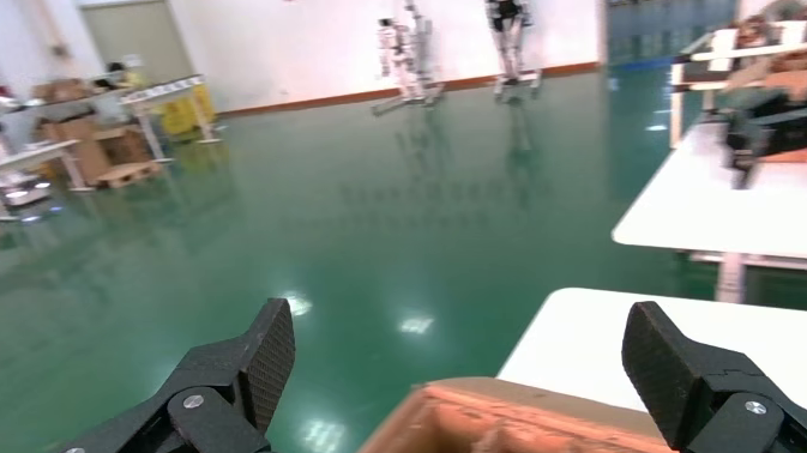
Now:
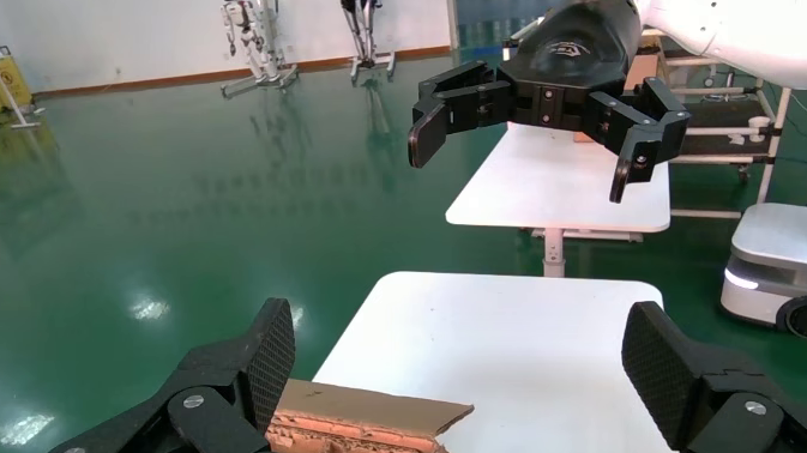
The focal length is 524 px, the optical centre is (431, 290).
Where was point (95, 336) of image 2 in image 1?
hidden
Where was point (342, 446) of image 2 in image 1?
[585, 447]
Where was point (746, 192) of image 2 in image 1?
out of view
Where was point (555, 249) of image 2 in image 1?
[734, 276]
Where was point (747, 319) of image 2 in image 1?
out of view
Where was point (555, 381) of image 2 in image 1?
hidden
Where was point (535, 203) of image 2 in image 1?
[709, 225]
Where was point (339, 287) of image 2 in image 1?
[481, 299]
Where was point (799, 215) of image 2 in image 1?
out of view
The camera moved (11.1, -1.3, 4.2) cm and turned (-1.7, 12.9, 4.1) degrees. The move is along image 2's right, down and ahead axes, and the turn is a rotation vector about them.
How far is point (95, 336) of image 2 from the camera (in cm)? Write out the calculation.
Same point in image 1: hidden, so can't triangulate
Estimated depth ≈ 236.4 cm
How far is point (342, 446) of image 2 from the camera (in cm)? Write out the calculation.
Same point in image 1: (585, 447)
Lens distortion: small
With the camera's turn undone = (585, 447) rotated by (1.7, -12.9, -4.1) degrees = (472, 417)
Parallax in x = 472 - 342 = 130 px
Pixels from centre = 472 - 431 = 41 px
Depth = (focal length × move right - pixels from centre × move ahead) / parallax = (524 × 11.1 - 41 × 4.2) / 130 = (5816.4 - 172.2) / 130 = 5644.2 / 130 = 43.4 cm
